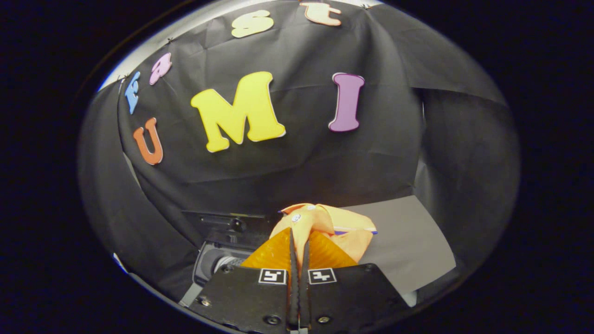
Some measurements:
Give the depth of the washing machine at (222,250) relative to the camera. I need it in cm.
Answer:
44 cm
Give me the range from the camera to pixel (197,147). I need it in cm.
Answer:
57 cm
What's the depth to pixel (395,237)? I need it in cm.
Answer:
21 cm
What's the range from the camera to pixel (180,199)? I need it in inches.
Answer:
28 in
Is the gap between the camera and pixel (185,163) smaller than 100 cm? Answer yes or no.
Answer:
yes
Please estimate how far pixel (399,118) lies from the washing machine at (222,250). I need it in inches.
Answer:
38 in
